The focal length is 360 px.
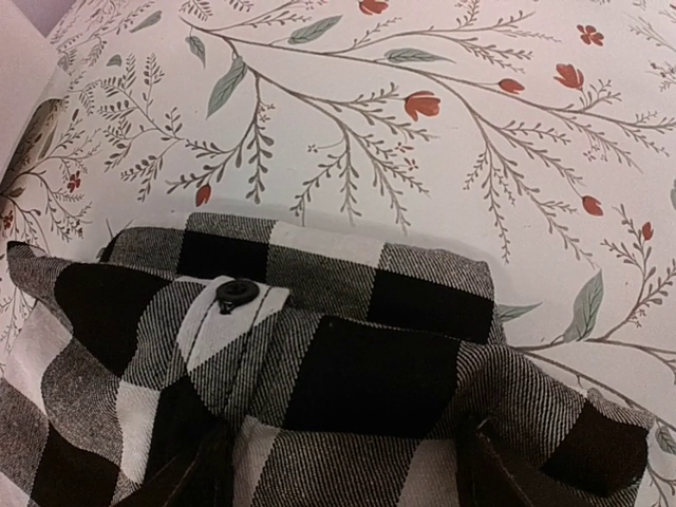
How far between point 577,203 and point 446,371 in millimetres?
86

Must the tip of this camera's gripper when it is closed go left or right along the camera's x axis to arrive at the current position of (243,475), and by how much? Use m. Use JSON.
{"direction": "left", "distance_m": 0.029}

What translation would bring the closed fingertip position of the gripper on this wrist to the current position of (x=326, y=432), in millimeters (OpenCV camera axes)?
(-5, -4, -6)

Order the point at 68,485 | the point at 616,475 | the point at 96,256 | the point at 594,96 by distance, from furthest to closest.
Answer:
1. the point at 96,256
2. the point at 594,96
3. the point at 68,485
4. the point at 616,475

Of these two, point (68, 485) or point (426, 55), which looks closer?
point (68, 485)

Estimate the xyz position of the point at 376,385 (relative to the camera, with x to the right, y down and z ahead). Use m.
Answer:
(0.009, 0.033, 0.085)

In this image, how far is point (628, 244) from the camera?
0.11m

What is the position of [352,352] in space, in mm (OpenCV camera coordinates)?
(3, 26, 89)

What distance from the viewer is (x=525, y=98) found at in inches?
5.14

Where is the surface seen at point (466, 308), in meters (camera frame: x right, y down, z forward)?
(0.038, 0.017, 0.102)

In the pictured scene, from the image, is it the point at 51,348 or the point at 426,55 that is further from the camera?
the point at 426,55

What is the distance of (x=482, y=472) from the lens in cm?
7.1

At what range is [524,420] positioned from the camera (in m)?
0.07

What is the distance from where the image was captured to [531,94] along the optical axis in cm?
13.0

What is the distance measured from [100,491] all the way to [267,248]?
0.11 meters

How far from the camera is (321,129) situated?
0.15m

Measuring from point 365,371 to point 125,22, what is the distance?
311 mm

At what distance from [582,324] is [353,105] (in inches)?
4.95

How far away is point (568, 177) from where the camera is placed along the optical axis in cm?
11.9

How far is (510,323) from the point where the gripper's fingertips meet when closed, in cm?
6.6

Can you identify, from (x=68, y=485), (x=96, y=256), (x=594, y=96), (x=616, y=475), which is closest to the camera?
(x=616, y=475)

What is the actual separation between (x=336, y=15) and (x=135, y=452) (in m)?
0.21

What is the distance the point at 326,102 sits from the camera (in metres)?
0.15

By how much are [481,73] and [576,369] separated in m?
0.13

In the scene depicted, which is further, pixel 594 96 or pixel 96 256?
pixel 96 256

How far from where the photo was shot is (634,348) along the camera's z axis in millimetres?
99

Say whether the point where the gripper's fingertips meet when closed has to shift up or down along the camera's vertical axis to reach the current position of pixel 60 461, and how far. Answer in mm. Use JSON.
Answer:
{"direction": "down", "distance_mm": 22}
